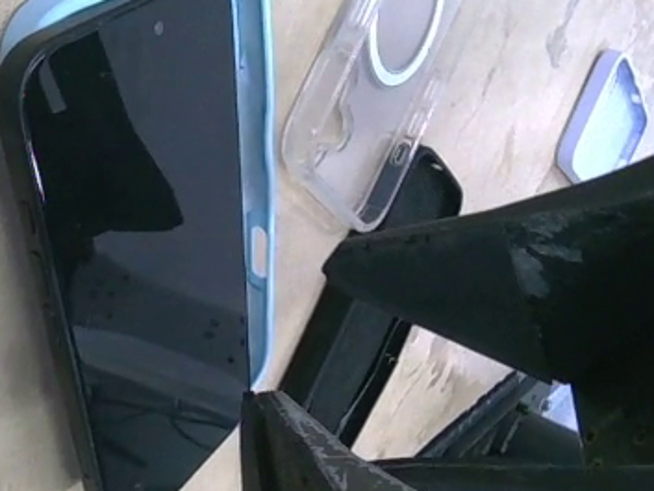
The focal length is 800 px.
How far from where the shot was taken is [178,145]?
199mm

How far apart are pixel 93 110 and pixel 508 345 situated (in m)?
0.128

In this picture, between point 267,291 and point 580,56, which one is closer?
point 267,291

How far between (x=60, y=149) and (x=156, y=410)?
0.085 metres

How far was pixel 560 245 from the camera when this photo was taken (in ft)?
0.682

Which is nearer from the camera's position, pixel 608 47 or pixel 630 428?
pixel 630 428

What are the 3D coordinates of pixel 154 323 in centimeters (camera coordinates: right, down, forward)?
(-4.5, 2.0, 20.5)

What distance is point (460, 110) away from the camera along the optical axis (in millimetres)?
372

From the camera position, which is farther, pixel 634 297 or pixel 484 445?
pixel 484 445

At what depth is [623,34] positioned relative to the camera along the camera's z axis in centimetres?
55.4

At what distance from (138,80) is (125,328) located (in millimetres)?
61

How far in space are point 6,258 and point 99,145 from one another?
0.034 metres

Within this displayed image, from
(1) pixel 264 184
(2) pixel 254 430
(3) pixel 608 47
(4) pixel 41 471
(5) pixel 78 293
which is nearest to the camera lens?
(2) pixel 254 430

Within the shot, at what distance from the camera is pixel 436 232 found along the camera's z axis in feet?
0.688

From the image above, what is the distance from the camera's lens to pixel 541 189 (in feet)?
1.733

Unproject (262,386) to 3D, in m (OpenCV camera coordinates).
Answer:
(-0.025, 0.053, 0.299)

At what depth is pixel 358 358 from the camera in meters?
0.364

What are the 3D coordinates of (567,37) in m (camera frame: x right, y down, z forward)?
(0.124, -0.110, 0.463)

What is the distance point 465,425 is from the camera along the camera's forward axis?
1.869 ft

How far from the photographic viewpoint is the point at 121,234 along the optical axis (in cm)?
18.7

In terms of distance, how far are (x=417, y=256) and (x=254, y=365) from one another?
8.0 centimetres

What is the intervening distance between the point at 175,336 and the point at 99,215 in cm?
4.9

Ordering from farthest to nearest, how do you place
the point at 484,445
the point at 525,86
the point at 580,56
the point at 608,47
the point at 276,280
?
the point at 484,445 → the point at 608,47 → the point at 580,56 → the point at 525,86 → the point at 276,280
